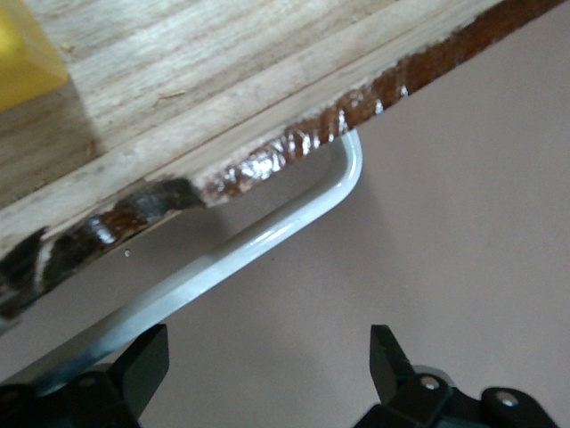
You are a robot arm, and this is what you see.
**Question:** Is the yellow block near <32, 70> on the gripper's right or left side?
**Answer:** Left

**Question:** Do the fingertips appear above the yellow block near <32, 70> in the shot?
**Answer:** No

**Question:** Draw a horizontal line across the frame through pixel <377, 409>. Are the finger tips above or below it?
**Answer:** Above

